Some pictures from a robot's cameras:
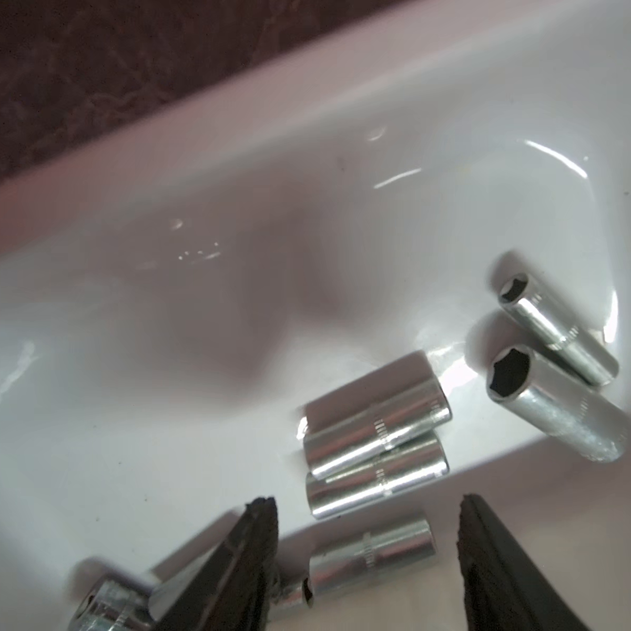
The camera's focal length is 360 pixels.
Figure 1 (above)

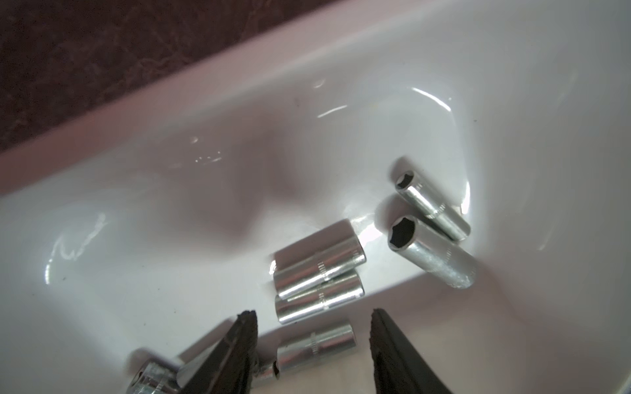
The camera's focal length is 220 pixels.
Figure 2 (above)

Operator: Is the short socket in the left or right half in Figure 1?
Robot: right
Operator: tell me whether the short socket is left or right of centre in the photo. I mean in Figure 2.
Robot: right
